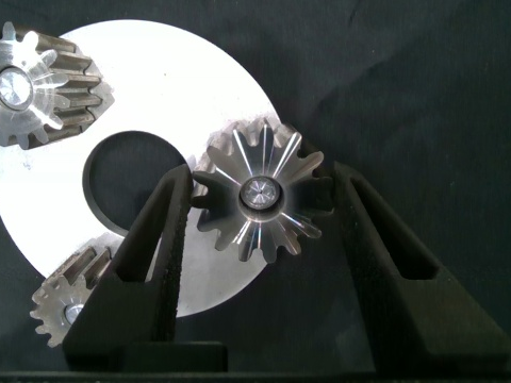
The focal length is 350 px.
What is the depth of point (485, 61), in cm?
13.5
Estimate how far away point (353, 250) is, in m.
0.099
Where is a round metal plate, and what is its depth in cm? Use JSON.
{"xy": [185, 90], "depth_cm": 13.9}
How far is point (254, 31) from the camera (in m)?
0.137
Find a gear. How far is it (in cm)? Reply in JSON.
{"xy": [27, 84], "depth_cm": 11.7}
